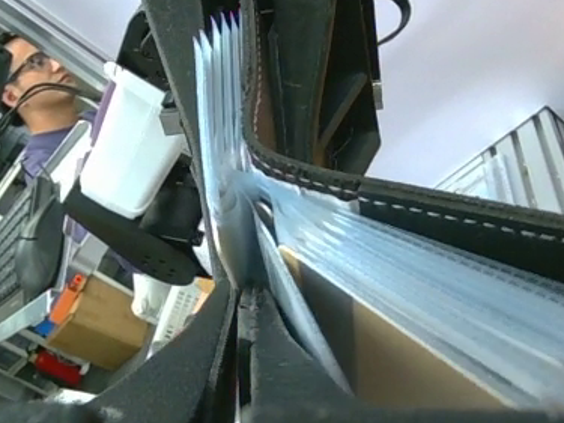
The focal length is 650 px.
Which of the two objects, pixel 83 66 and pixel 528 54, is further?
pixel 83 66

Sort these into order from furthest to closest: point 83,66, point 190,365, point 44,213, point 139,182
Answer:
point 83,66, point 44,213, point 139,182, point 190,365

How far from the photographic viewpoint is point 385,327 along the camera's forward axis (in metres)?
0.119

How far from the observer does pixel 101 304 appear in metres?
4.092

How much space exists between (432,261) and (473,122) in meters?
0.668

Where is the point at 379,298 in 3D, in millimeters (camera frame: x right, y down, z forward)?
(18, 16, 118)

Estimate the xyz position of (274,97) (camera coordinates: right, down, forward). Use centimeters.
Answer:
(-0.2, -3.0, 17.1)

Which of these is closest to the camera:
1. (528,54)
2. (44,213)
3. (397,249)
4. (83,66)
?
(397,249)

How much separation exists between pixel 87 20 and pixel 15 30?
81 mm

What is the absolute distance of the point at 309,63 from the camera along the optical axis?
0.561 ft

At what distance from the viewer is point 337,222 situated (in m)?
0.120

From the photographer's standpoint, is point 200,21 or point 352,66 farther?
point 352,66

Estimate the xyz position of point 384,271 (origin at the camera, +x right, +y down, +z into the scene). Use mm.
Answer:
(18, 11, 117)

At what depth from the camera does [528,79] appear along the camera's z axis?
698 mm

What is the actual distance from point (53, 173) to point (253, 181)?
630 millimetres

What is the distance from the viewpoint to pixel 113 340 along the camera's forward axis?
4.198 m

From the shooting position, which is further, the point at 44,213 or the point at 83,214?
the point at 44,213

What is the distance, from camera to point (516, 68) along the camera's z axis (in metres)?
0.693

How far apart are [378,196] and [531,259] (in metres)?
0.028

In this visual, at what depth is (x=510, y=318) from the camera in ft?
0.361

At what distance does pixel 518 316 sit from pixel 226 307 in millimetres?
51

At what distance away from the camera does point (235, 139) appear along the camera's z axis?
5.30 inches
